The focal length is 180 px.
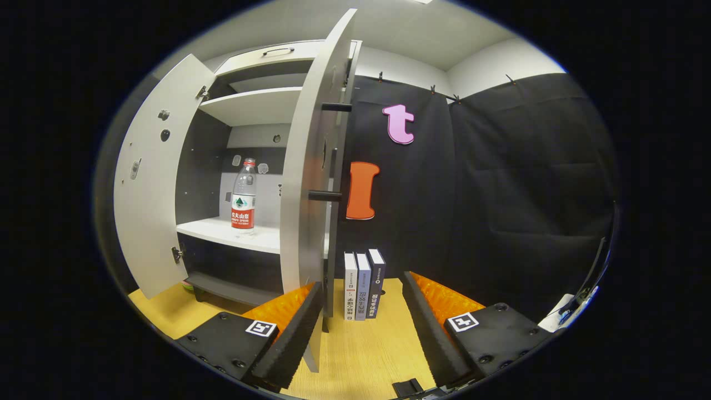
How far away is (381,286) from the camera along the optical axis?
0.532 metres

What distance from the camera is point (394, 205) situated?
90.3 cm

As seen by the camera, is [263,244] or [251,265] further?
[251,265]

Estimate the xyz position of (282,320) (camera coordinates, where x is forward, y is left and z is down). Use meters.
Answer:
(0.077, 0.044, 0.079)

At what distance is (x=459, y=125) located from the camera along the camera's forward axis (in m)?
0.906

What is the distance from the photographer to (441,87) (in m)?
1.015

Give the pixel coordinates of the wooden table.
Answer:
[366, 355]

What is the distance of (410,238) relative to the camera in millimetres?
932

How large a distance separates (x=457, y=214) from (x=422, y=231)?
26.1 centimetres

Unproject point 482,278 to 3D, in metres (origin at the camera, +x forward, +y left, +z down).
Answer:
(0.742, -0.732, 0.488)

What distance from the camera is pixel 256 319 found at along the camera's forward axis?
0.072m

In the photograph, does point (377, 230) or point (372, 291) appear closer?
point (372, 291)

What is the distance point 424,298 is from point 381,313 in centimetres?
66.7

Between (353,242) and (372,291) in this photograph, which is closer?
(372,291)

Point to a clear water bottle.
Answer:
[243,197]

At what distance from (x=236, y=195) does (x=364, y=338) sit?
0.641 metres

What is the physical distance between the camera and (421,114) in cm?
90.0

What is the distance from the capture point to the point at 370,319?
1.813ft

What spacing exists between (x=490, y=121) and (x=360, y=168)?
2.837 feet
